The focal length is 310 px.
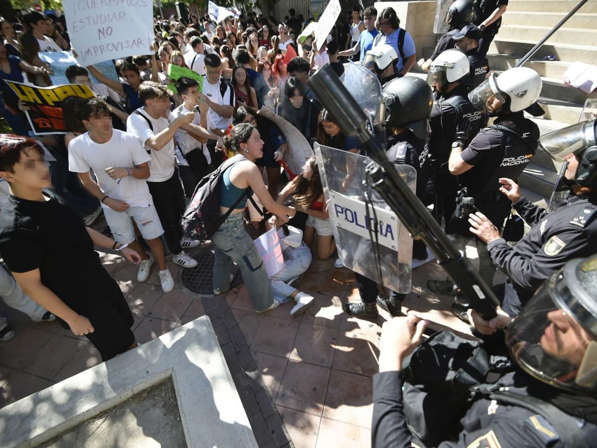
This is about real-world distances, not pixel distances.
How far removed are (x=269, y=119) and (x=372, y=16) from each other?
443 centimetres

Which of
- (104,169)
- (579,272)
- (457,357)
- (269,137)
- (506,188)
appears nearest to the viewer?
(579,272)

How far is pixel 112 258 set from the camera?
4.40m

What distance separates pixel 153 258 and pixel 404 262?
3.52m

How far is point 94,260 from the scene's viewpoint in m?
2.22

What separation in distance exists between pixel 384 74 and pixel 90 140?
4341mm

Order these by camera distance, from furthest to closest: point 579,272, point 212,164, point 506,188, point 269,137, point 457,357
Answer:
point 212,164
point 269,137
point 506,188
point 457,357
point 579,272

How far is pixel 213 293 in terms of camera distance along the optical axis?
3.72 m

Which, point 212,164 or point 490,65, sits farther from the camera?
point 490,65

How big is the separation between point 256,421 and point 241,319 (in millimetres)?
1061

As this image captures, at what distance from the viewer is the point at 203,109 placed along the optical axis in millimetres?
4248

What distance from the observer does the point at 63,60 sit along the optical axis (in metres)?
4.82

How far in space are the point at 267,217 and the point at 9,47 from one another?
5.07 m

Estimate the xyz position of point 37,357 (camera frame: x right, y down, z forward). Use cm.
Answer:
(-258, 132, 311)

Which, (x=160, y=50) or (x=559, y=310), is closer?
(x=559, y=310)

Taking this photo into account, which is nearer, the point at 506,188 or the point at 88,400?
the point at 88,400

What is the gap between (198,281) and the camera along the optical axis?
3.94 metres

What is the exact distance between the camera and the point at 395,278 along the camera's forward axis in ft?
6.97

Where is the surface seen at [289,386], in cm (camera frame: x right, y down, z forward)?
(-8, 139, 268)

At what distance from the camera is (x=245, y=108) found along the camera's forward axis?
397 centimetres

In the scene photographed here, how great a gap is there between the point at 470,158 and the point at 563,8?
22.1 ft

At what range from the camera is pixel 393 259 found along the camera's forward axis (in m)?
2.04

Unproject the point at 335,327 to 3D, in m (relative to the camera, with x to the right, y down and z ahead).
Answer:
(0.37, 1.05, 3.18)
